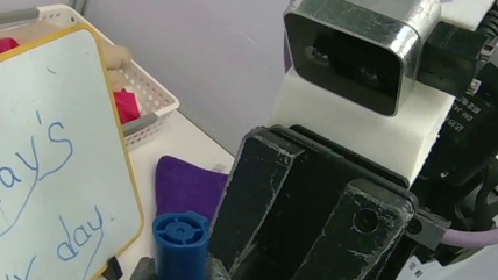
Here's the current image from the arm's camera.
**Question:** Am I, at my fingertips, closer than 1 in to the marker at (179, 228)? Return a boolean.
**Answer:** False

